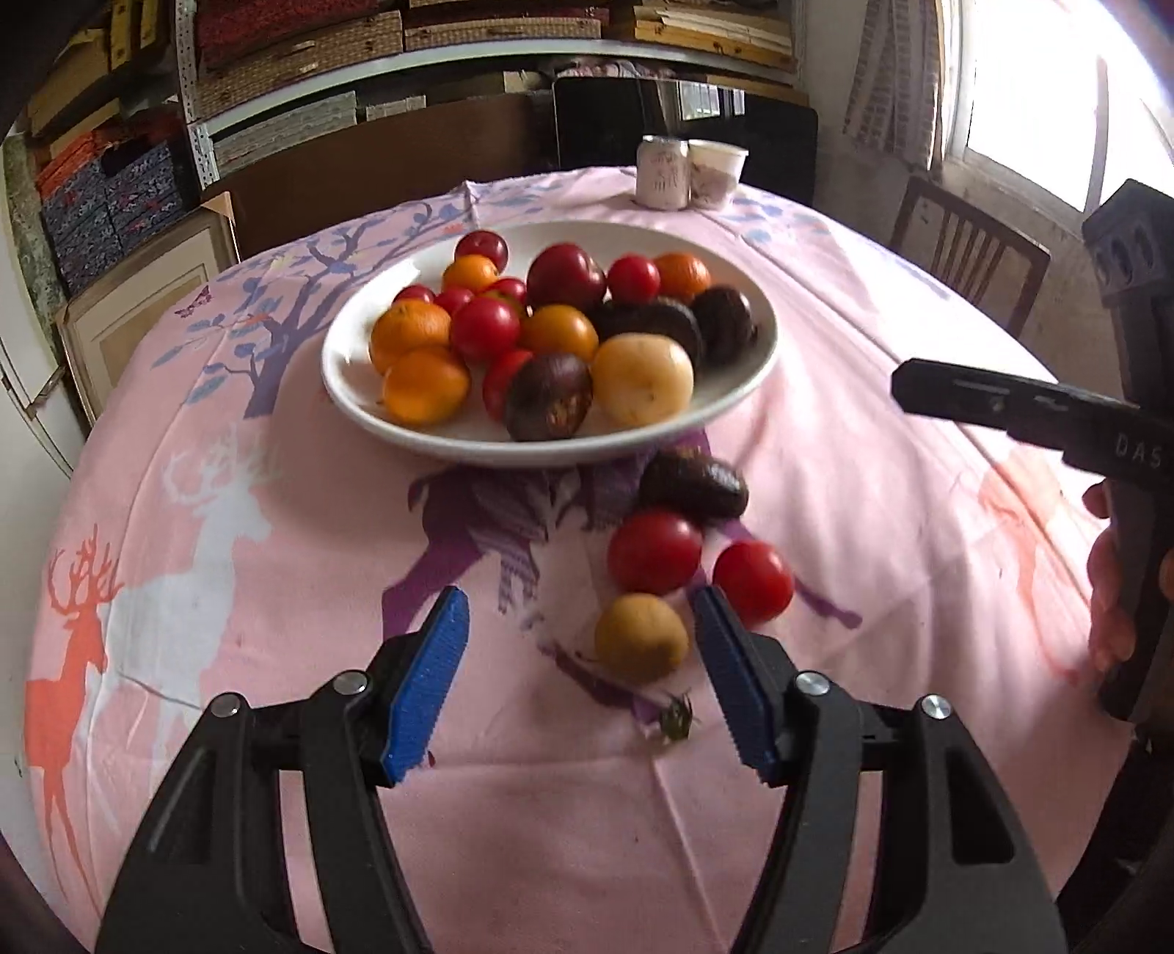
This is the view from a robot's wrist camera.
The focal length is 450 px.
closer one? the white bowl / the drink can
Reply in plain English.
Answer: Comparing how far the white bowl and the drink can are from the camera, the nearer is the white bowl.
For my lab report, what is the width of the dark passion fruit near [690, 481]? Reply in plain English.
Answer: To fit around the dark passion fruit near [690, 481], the fingers should spread 25 millimetres.
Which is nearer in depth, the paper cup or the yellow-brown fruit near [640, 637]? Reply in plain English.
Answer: From the camera's viewpoint, the closer of the paper cup and the yellow-brown fruit near [640, 637] is the yellow-brown fruit.
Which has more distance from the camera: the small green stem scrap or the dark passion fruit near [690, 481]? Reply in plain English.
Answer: When the dark passion fruit near [690, 481] and the small green stem scrap are compared by camera distance, the farther is the dark passion fruit.
